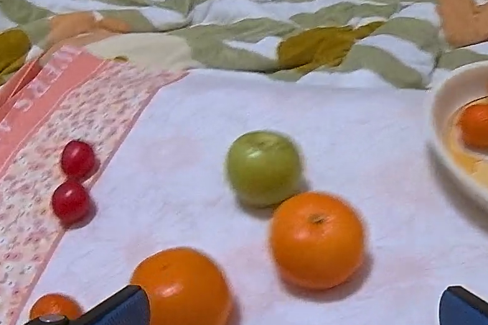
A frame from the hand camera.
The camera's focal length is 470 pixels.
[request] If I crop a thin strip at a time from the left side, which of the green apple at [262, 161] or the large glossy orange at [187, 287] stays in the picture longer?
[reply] the green apple
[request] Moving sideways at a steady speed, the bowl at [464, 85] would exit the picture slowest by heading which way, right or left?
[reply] left
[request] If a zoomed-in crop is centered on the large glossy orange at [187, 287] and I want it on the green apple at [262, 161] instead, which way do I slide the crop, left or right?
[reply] right
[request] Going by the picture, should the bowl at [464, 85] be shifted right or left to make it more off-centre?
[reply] right
